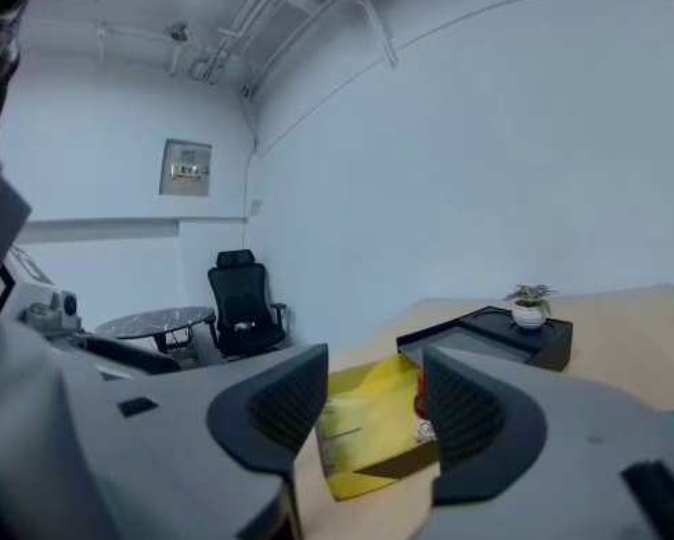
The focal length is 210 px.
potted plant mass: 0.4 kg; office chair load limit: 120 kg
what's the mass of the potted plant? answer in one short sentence the potted plant's mass is 0.4 kg.
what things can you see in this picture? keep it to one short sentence there's a gripper, a yellow box with a red item in it, a black tray, a potted plant, an office chair, a round table and a panel on the wall.
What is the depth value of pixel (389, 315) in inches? 43.6
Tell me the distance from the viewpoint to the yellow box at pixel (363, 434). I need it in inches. 10.2
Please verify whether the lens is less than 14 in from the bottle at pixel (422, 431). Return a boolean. True
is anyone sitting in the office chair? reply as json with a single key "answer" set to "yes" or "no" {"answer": "no"}
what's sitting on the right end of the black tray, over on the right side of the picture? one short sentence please it's a small leafy plant in a white pot.
